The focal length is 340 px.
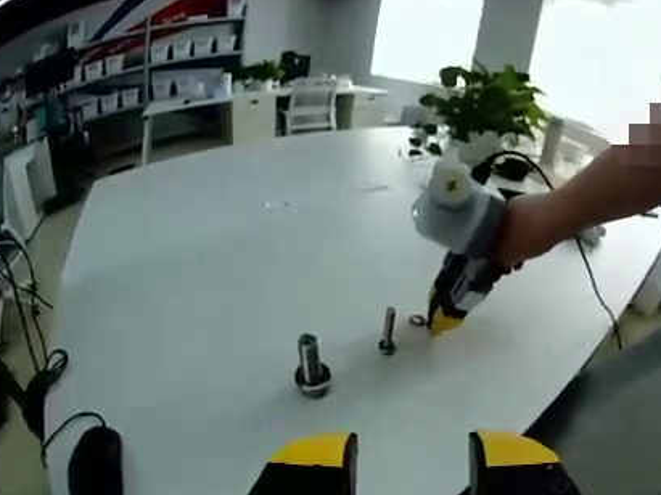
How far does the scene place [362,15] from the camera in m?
3.68

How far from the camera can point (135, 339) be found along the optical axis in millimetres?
378

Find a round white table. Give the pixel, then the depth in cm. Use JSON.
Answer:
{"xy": [195, 278], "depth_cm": 49.2}

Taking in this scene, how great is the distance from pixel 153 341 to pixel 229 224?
0.32 m

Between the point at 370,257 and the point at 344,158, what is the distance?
0.60 m

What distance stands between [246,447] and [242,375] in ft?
0.29

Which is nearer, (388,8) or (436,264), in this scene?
(436,264)

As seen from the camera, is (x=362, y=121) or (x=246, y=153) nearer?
(x=246, y=153)

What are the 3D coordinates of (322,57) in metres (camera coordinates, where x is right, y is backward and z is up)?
(-0.252, -4.507, 2.847)

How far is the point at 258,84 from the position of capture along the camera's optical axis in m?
3.02

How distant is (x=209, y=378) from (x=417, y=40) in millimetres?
3878

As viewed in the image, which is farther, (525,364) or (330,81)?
(330,81)

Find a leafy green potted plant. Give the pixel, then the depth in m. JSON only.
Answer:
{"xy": [486, 103], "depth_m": 0.868}

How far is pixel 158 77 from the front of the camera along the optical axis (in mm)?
3617

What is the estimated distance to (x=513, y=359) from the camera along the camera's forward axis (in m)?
0.35

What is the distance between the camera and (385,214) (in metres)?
0.70

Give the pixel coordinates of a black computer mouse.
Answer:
(98,478)

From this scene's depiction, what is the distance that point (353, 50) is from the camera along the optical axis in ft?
13.15

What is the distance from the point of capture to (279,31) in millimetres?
3995

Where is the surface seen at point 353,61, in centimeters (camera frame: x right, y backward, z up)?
(18.5, -407.4, 250.6)
